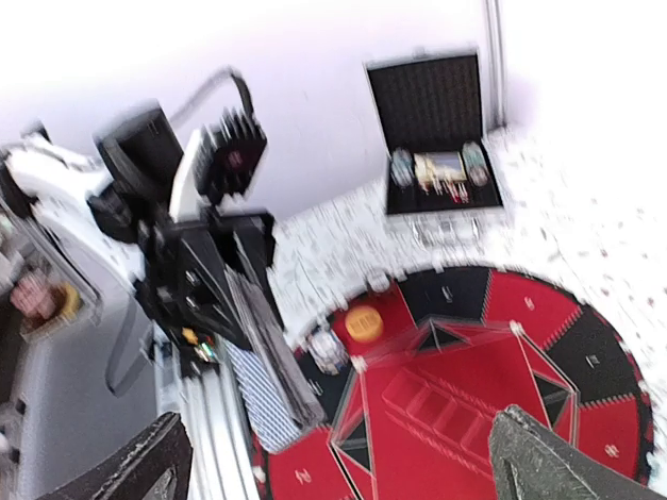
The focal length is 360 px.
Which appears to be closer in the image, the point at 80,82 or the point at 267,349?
the point at 267,349

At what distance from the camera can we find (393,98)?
61.8cm

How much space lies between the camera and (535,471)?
0.211ft

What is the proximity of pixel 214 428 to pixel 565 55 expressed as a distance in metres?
0.84

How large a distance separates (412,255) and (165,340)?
432 millimetres

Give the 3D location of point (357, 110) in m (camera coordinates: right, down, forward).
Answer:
(0.048, -0.273, 0.671)

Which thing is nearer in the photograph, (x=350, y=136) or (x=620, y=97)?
(x=620, y=97)

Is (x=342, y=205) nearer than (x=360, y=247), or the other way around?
(x=360, y=247)

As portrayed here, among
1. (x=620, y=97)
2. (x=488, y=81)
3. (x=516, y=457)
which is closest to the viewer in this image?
(x=516, y=457)

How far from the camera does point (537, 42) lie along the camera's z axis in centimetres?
55.3

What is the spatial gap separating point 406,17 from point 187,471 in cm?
72.7

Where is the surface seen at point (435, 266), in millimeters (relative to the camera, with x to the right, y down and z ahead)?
(152, 25, 526)

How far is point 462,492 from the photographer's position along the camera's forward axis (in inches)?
11.86

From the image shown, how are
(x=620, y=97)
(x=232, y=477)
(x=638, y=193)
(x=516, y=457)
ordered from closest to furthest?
(x=516, y=457)
(x=232, y=477)
(x=620, y=97)
(x=638, y=193)

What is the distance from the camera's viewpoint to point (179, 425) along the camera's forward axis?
87mm

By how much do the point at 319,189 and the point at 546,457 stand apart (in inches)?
28.18

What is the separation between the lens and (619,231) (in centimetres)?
46.3

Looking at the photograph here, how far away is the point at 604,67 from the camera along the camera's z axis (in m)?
0.44

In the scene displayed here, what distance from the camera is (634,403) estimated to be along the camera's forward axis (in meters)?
0.29

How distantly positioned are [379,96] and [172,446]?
2.120 ft

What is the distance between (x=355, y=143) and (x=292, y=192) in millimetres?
164

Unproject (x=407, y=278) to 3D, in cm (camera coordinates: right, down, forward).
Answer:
(10.9, 4.1, 52.4)

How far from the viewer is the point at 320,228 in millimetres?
659
